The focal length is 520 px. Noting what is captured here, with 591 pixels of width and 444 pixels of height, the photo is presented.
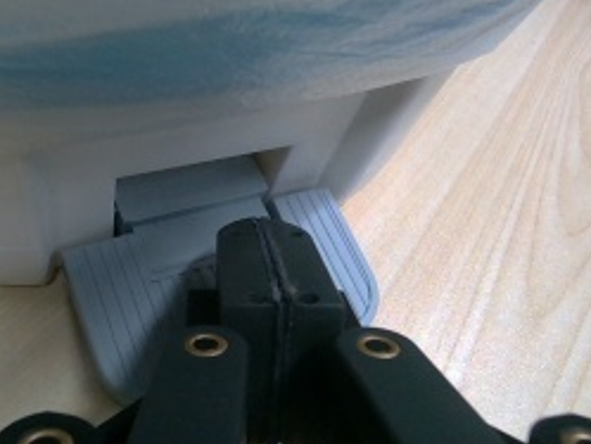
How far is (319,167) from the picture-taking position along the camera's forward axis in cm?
13.2

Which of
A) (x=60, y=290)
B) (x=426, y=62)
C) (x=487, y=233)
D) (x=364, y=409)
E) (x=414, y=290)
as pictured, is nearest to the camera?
(x=364, y=409)

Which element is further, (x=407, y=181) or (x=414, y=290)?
(x=407, y=181)

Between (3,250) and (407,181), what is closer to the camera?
(3,250)

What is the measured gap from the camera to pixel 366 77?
83 mm

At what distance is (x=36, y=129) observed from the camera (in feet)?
0.210

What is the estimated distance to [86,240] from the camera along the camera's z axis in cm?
11.1

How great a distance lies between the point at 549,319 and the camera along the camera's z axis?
15.5 centimetres

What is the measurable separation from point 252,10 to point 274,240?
0.048 meters

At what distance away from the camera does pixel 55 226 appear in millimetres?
99

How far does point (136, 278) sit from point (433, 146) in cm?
12.4

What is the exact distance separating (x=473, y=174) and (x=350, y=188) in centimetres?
6.0

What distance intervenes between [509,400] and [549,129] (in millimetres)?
120

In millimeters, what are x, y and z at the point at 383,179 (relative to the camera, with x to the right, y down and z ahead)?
(27, -14, 171)

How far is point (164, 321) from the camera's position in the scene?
90 millimetres

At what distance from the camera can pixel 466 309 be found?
14.8cm

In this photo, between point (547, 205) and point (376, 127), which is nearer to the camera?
point (376, 127)

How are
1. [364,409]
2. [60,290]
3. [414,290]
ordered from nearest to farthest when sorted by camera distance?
[364,409] < [60,290] < [414,290]

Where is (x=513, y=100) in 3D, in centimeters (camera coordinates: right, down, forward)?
(8.5, -4.8, 22.0)

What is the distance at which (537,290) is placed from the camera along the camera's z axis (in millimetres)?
161

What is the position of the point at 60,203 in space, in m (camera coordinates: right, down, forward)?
(-0.045, -0.004, 0.094)

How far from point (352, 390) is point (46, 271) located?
0.077m

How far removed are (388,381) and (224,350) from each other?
21 millimetres
